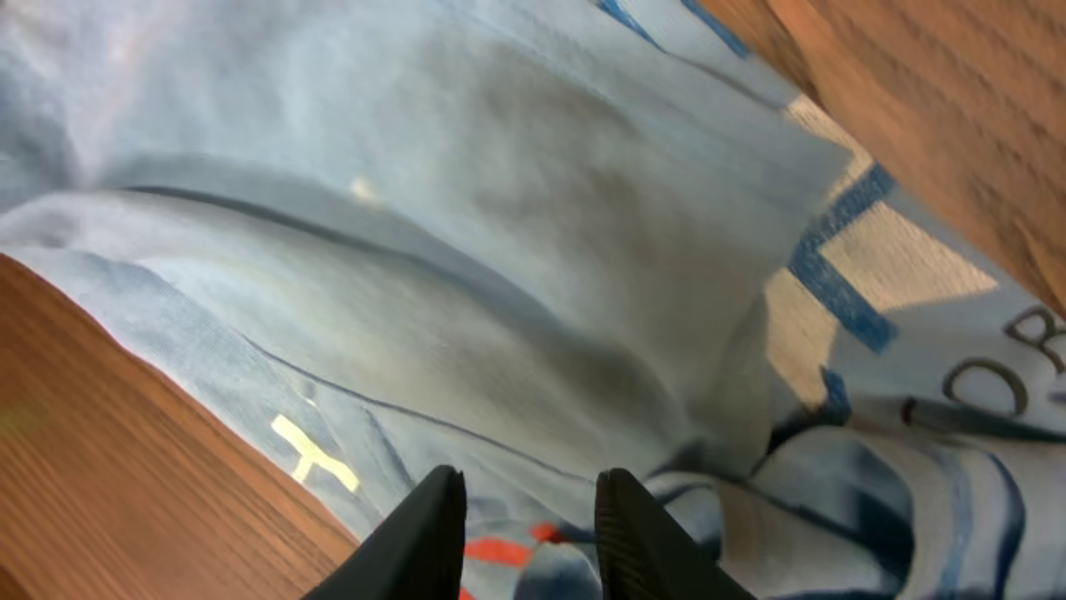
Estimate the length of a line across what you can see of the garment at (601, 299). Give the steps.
Real span ≈ 25.8 cm
Edges: (72, 299), (1031, 299)
Apparent span = 1031 - 72 = 959 px
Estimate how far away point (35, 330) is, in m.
0.196
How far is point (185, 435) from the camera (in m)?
0.186
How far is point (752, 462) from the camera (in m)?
0.115
